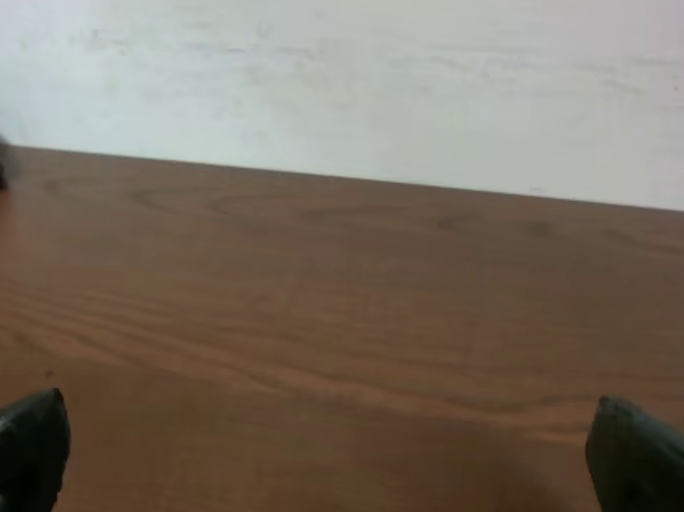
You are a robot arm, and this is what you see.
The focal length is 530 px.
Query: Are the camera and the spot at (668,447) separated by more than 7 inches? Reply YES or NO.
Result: NO
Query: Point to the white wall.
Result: (464,49)
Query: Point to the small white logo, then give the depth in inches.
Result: No small white logo visible
